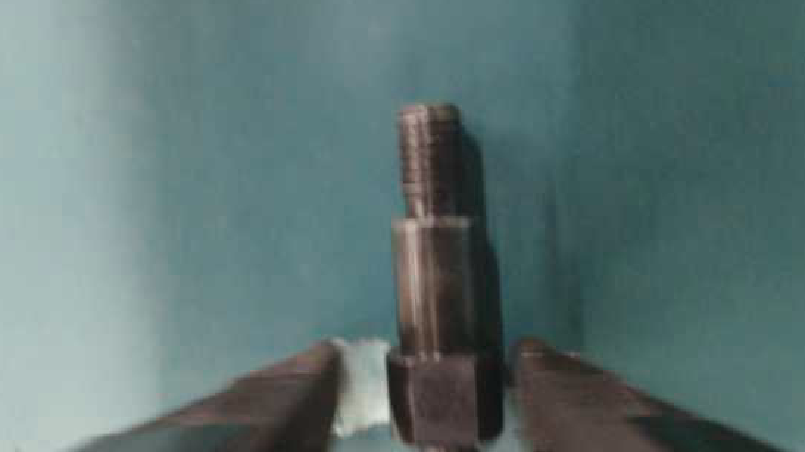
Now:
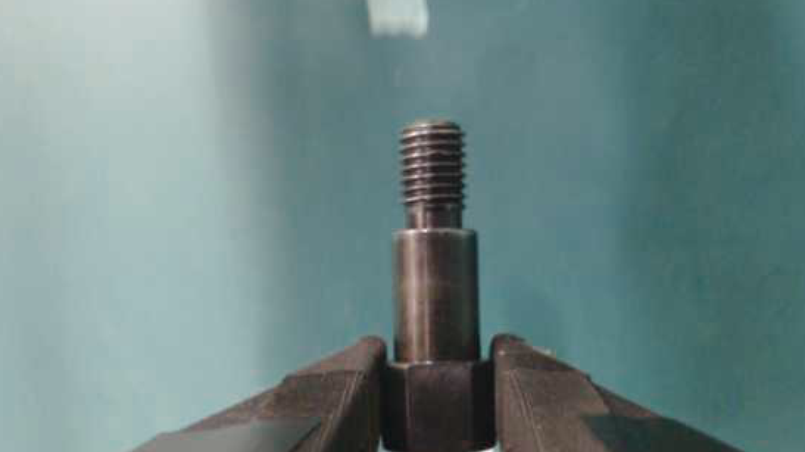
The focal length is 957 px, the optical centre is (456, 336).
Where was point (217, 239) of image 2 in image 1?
[49, 121]
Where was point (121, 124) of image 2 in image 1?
out of view
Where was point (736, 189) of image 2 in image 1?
[714, 110]
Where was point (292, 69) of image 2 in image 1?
out of view
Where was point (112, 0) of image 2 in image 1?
out of view
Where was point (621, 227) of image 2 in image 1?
[569, 147]
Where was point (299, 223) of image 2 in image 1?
[158, 108]
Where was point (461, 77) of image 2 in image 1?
out of view
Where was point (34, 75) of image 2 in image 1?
out of view
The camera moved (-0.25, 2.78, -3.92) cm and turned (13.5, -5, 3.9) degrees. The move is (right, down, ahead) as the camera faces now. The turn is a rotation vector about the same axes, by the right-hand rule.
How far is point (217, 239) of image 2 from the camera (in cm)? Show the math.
Match in image 1: (49, 121)
Lens distortion: small
Corrected for the turn = (49, 121) rotated by (-13.5, 5, -3.9) degrees = (146, 377)
Disparity in y = 377 - 239 = 138 px
Pixels from centre = 377 - 336 = 41 px
Depth = (focal length * move down - pixels from centre * move ahead) / disparity = (957 * 2.78 - 41 * (-3.92)) / 138 = (2660.46 - (-160.72)) / 138 = 2821.18 / 138 = 20.4 cm
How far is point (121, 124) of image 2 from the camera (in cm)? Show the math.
Match in image 1: out of view, so can't triangulate
Depth by eye ~ 20.5 cm
